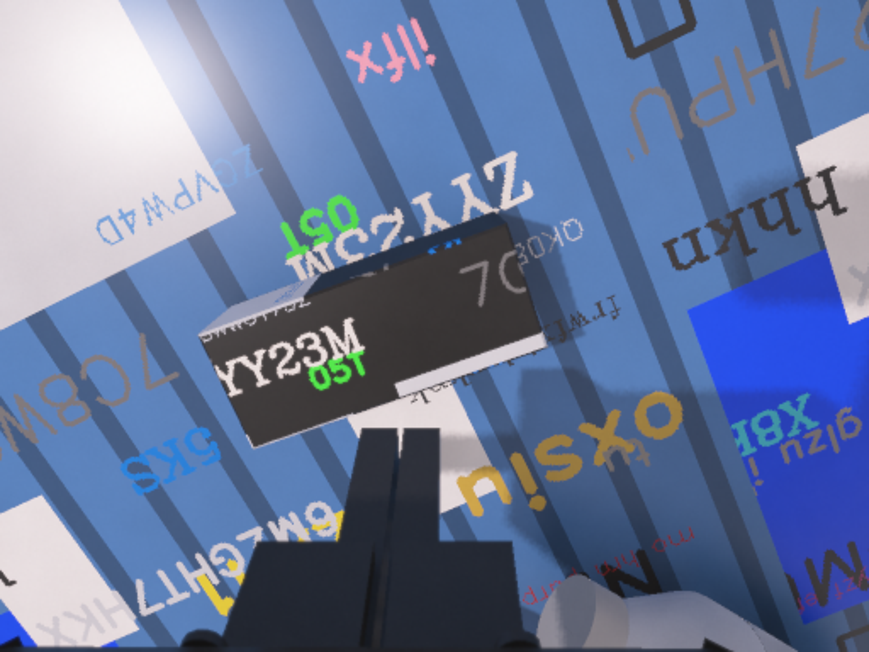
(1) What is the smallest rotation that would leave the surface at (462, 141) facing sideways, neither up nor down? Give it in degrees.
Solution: Around 90 degrees
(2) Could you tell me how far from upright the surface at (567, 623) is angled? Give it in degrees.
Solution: Around 0 degrees
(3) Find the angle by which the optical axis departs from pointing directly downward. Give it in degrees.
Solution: Around 16 degrees
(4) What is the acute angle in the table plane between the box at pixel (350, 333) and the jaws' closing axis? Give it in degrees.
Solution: Around 19 degrees
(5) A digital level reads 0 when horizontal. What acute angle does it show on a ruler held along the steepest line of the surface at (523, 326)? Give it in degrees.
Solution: Around 0 degrees
